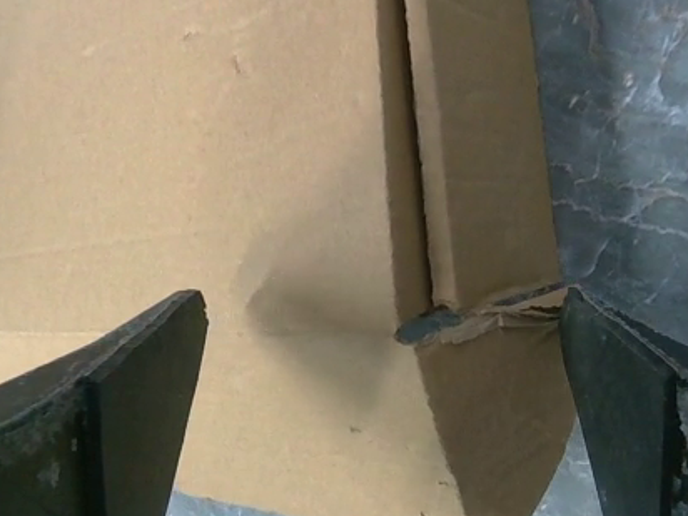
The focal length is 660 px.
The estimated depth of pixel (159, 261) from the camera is 0.186 metres.
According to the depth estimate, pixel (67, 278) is 0.218 metres from the camera.
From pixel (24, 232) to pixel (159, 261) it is 0.081 metres.
